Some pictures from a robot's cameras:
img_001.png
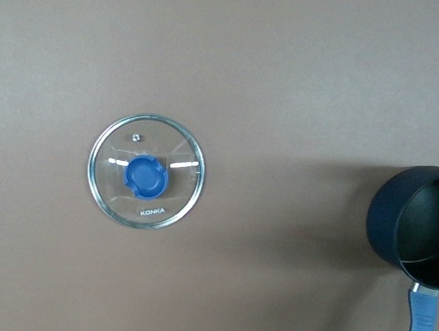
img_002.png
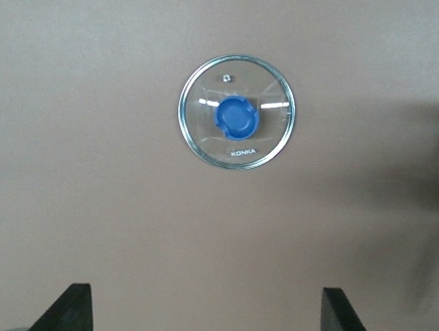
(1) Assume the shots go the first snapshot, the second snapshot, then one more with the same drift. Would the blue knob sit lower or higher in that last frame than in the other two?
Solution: higher
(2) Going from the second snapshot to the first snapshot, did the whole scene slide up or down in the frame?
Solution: down
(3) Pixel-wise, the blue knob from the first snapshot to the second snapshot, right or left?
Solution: right
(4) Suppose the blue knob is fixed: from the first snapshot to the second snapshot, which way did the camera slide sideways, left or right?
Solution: left
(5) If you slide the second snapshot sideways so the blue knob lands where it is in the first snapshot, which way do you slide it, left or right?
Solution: left
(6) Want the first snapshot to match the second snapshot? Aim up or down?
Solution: down
